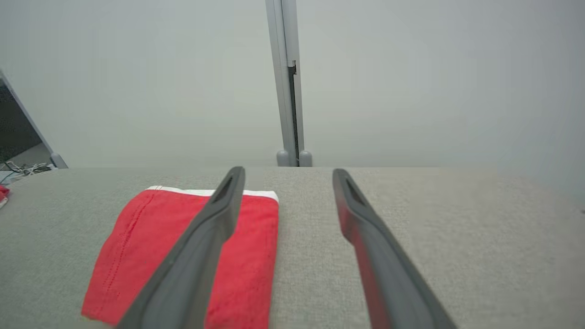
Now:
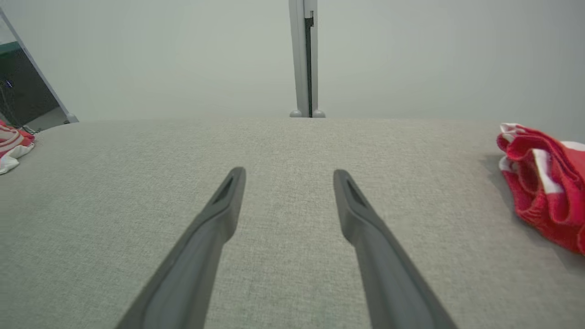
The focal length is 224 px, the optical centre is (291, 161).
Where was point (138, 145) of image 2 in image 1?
[113, 205]
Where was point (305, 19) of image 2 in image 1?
[288, 67]
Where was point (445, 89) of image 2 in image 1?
[427, 131]
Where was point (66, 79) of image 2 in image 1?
[52, 120]
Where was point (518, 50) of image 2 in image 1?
[495, 94]
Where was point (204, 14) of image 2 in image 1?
[190, 63]
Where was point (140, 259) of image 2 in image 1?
out of view
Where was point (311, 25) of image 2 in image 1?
[294, 73]
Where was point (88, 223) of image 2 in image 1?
[50, 306]
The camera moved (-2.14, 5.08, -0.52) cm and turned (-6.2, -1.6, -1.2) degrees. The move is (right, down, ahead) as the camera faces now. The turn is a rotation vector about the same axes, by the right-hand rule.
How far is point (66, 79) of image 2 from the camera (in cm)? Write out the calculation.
Match in image 1: (52, 120)
Lens distortion: too large to triangulate
Depth ≈ 78.3 cm
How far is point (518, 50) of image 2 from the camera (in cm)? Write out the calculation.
Match in image 1: (495, 94)
Lens distortion: too large to triangulate
Depth ≈ 48.0 cm
